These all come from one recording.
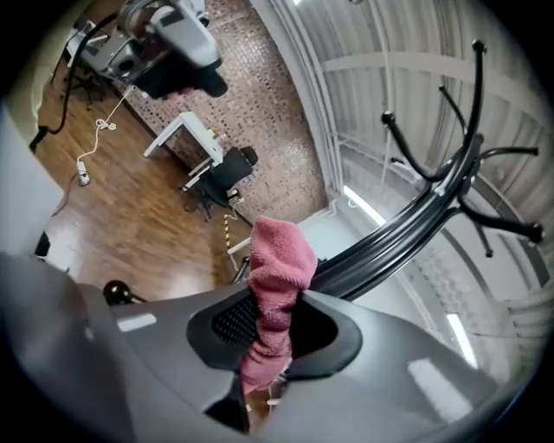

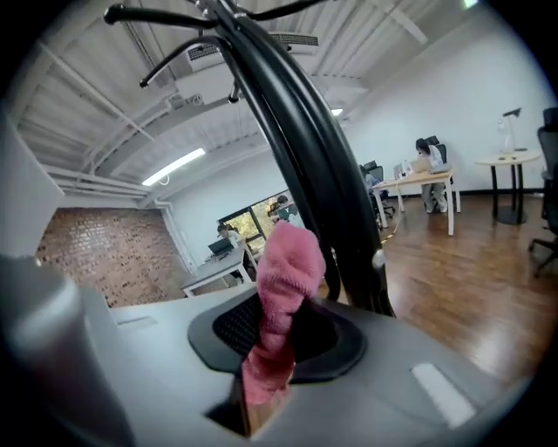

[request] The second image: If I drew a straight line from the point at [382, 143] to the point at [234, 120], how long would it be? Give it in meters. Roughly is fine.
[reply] Best guess: 3.5 m.
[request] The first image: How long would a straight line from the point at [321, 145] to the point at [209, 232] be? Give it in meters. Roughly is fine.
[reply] Best guess: 2.7 m.
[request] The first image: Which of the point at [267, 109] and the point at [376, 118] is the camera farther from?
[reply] I think the point at [267, 109].
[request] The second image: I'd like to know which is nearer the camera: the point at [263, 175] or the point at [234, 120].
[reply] The point at [234, 120] is nearer the lens.
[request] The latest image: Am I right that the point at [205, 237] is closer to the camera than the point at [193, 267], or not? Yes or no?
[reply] No
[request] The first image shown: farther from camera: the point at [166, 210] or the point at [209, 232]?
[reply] That would be the point at [209, 232].
